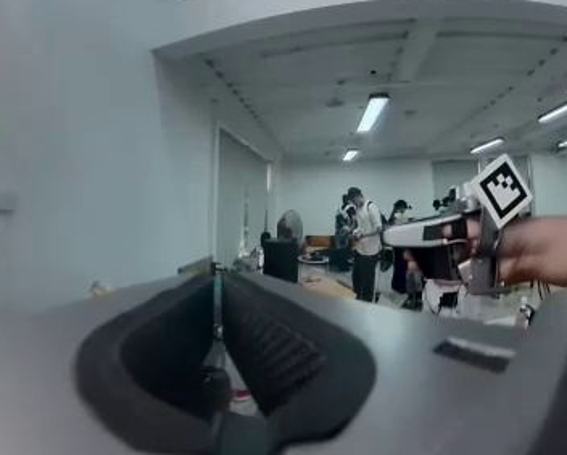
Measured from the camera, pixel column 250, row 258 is 438cm away.
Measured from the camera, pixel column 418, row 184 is 566cm away.
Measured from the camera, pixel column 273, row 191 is 559cm away.
